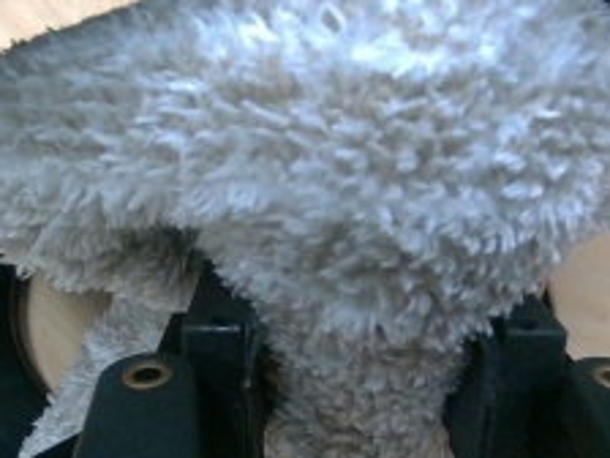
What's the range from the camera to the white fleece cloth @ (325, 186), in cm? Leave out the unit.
7.6
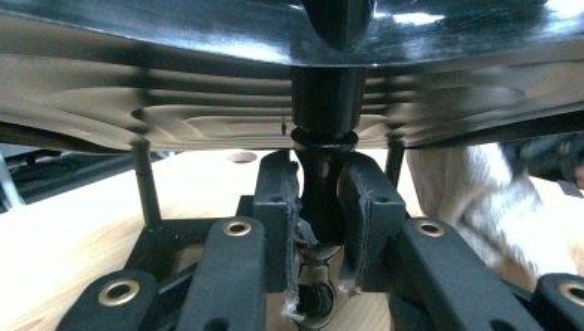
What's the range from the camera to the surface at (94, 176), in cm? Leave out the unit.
168.4
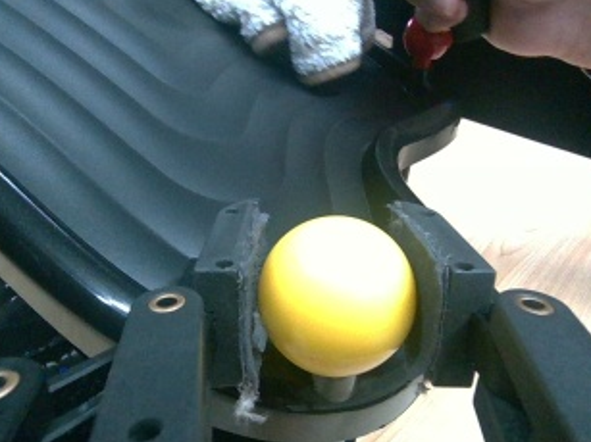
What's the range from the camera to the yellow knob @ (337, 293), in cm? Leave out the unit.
7.9
